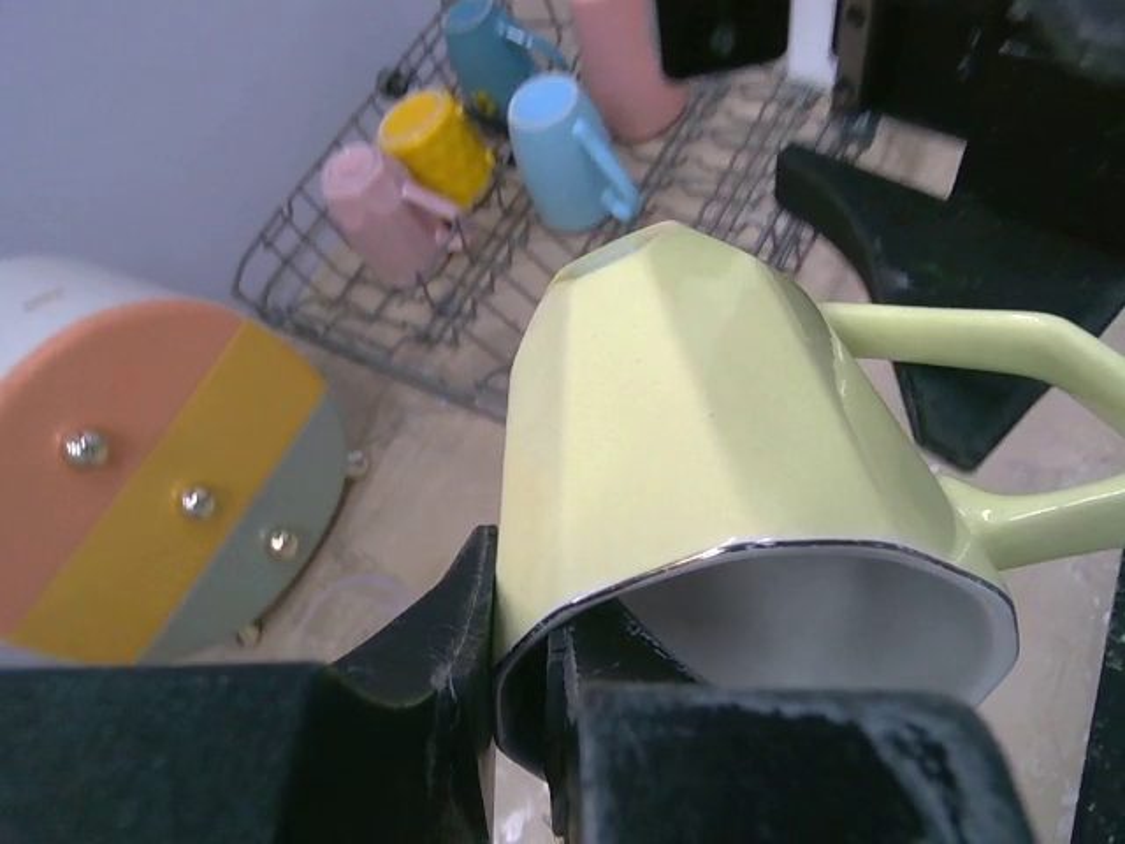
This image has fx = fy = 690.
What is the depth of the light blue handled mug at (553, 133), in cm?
54.2
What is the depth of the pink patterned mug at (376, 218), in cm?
62.0
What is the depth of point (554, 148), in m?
0.525
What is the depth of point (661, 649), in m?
0.080
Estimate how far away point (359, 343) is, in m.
0.634
